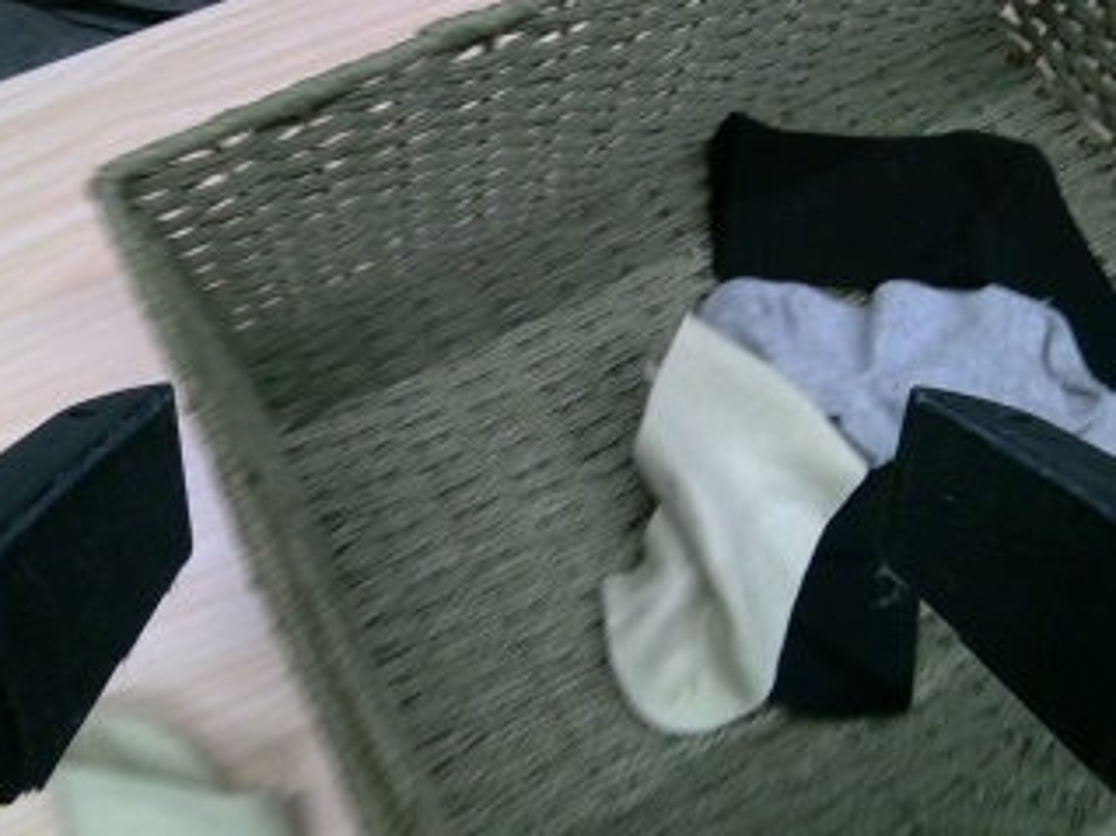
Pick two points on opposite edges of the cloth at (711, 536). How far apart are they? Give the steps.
Actual size ~ 12.1 cm
Edges: (636, 710), (780, 379)
Size in the image = sqrt((780 - 636)**2 + (710 - 379)**2) = 361 px
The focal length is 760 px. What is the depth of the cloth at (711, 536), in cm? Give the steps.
Distance = focal length * actual size / size in the image = 760 * 12.1 / 361 = 25.5 cm
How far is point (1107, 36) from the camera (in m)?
0.31
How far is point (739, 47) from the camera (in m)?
0.28
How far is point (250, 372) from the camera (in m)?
0.29
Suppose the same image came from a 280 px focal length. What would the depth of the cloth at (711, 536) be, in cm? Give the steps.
Distance = focal length * actual size / size in the image = 280 * 12.1 / 361 = 9.4 cm
